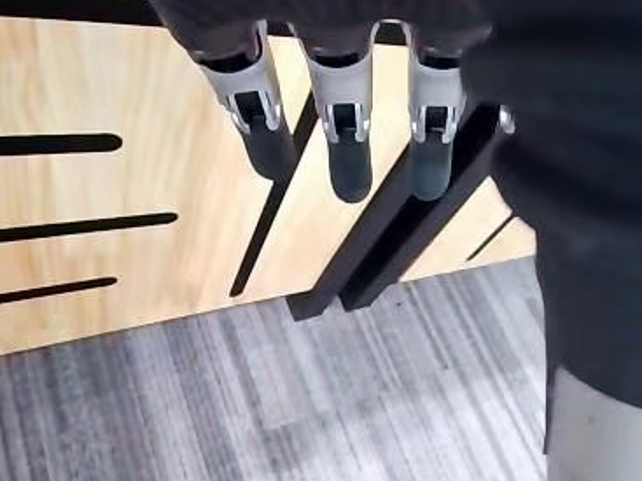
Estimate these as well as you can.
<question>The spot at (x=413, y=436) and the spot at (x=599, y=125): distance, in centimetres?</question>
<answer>Around 72.8cm, point to point.</answer>
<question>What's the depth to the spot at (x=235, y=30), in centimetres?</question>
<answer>Roughly 10.6cm from the viewpoint.</answer>
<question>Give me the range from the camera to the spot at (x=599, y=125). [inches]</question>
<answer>Looks like 2.1in.</answer>
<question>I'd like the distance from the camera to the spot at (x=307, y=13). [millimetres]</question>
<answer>Roughly 87mm.</answer>
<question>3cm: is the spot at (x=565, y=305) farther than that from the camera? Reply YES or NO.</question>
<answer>YES.</answer>
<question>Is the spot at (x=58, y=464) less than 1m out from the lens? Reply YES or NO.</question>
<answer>YES.</answer>
